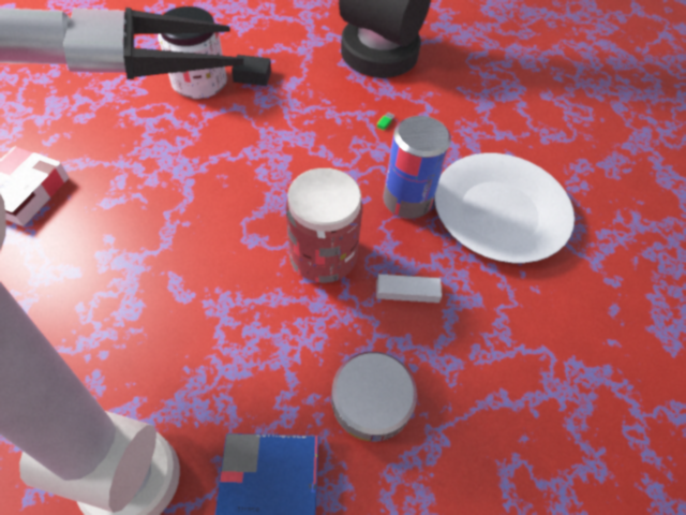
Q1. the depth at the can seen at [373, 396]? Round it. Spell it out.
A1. fifty centimetres

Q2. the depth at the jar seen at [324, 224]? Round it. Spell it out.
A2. fifty-one centimetres

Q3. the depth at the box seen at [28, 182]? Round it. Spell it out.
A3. sixty-three centimetres

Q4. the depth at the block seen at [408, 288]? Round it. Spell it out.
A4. fifty-nine centimetres

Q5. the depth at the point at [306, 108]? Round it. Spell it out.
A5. seventy-seven centimetres

